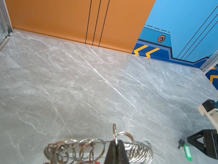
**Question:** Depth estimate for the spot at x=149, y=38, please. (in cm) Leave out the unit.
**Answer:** 64.5

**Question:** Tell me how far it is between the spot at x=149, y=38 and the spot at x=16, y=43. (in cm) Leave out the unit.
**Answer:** 62.2

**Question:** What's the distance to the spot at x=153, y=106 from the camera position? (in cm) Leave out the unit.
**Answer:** 47.0

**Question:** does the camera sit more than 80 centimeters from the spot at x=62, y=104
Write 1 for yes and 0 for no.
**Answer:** 0

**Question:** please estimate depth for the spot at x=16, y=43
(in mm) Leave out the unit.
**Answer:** 479

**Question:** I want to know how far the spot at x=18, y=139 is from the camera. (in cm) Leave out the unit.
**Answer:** 29.5

